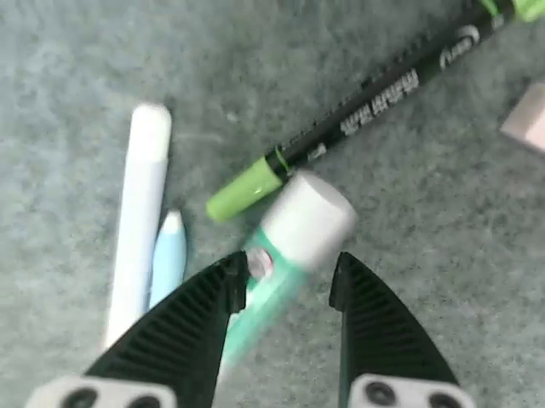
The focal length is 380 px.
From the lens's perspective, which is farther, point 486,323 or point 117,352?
point 486,323

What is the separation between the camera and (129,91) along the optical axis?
0.359 feet

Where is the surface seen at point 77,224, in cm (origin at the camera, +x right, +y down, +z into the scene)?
(-6.7, 0.7, 12.7)

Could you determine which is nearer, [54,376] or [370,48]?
[370,48]

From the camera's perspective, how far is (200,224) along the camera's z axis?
124 mm

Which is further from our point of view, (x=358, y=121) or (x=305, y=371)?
(x=305, y=371)

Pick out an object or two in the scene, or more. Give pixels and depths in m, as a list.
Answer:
- pink eraser (527, 119): 0.106 m
- white pen (140, 221): 0.116 m
- white cap (302, 223): 0.103 m
- pale blue pen (168, 256): 0.123 m
- green cap (245, 189): 0.109 m

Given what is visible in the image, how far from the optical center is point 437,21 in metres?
0.10

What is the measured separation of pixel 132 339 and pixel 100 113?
0.07 meters

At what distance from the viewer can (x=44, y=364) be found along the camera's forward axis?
152 millimetres

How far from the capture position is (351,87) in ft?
0.35

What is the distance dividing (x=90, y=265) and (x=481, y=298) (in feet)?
0.44

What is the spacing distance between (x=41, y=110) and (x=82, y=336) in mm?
84

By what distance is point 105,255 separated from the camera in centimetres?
13.0

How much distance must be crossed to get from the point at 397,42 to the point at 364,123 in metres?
0.02

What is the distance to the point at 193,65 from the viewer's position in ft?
0.35

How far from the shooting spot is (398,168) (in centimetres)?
11.4

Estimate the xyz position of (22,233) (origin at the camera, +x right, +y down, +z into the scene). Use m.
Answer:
(-0.087, 0.010, 0.129)
